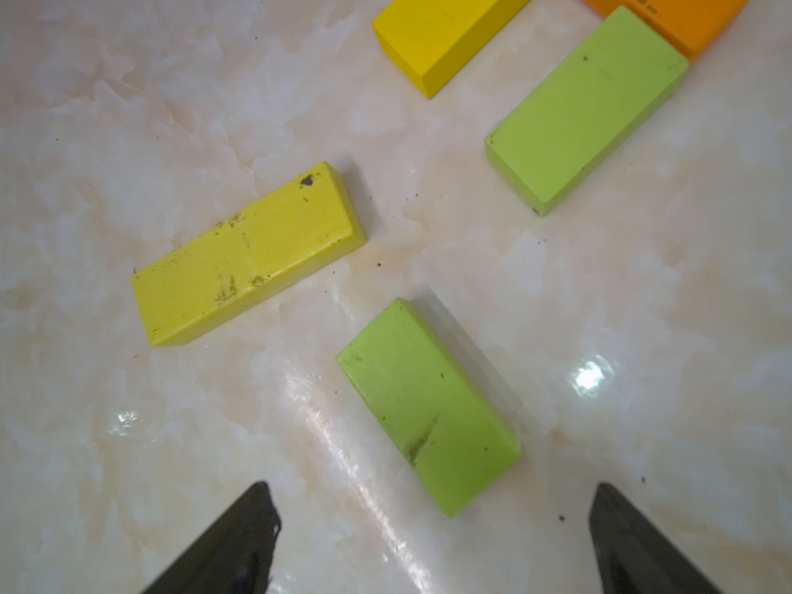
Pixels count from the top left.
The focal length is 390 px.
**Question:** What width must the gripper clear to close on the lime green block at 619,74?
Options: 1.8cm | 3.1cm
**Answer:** 3.1cm

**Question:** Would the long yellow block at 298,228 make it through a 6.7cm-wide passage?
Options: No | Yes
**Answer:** Yes

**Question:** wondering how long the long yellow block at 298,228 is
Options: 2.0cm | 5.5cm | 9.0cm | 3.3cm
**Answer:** 9.0cm

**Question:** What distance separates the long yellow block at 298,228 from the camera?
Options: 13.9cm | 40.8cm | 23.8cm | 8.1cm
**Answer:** 13.9cm

